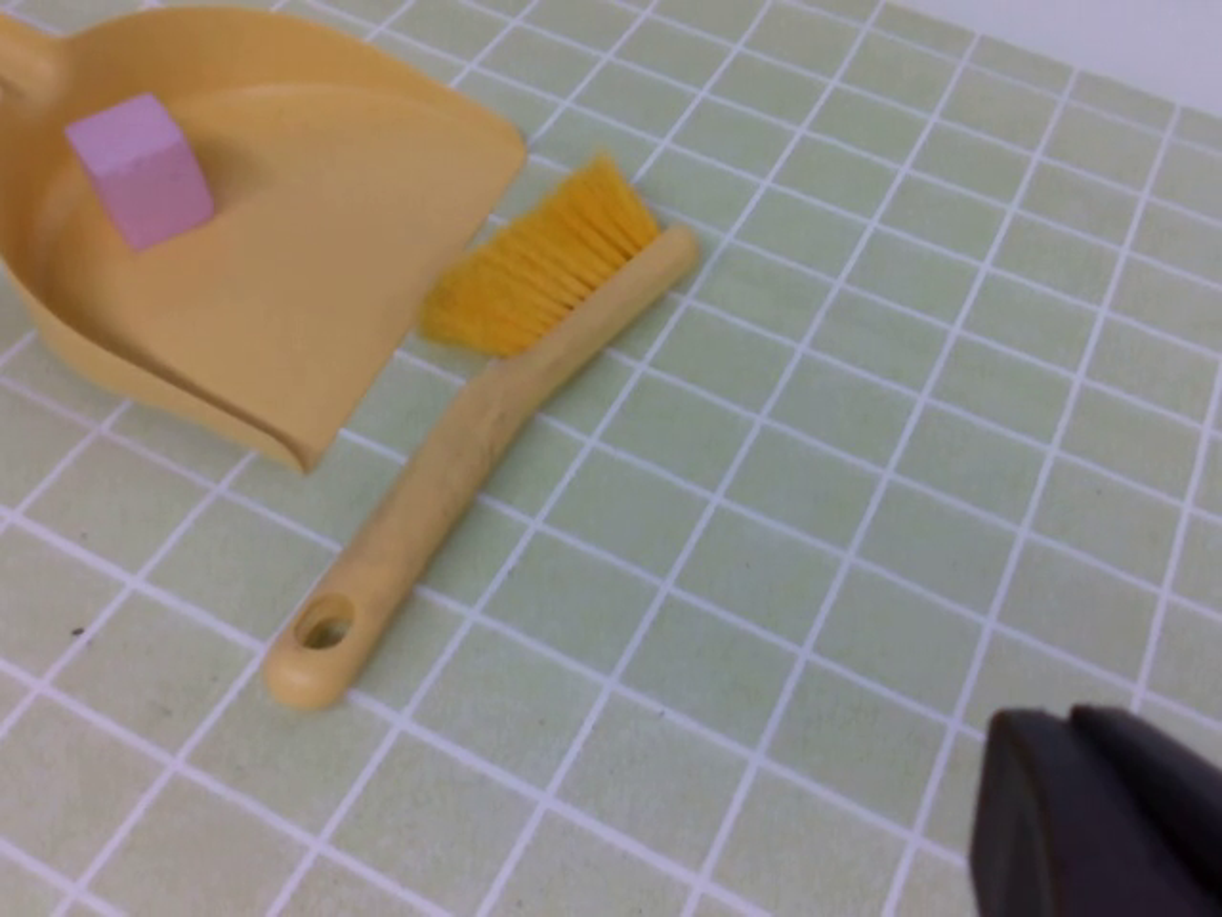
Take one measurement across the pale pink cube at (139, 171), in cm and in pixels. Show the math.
Real size ≈ 3.5 cm
Edges: (99, 192), (189, 147)
Size in pixels = sqrt((189 - 99)^2 + (192 - 147)^2) = 101 px
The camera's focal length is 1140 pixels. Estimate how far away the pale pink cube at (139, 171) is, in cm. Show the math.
Distance = focal length * real size / size in pixels = 1140 * 3.5 / 101 = 39.5 cm
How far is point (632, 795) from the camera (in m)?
0.332
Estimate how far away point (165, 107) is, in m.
0.458
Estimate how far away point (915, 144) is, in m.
0.507
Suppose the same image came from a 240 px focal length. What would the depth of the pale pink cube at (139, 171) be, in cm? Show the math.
Distance = focal length * real size / size in pixels = 240 * 3.5 / 101 = 8.3 cm
